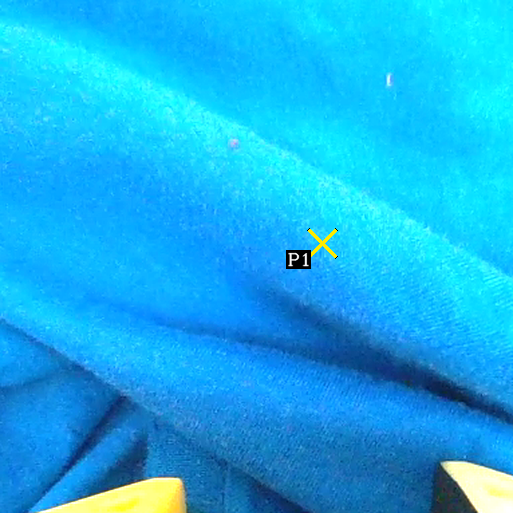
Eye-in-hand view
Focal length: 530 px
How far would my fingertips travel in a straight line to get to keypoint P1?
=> Around 0.044 metres, I'd say.
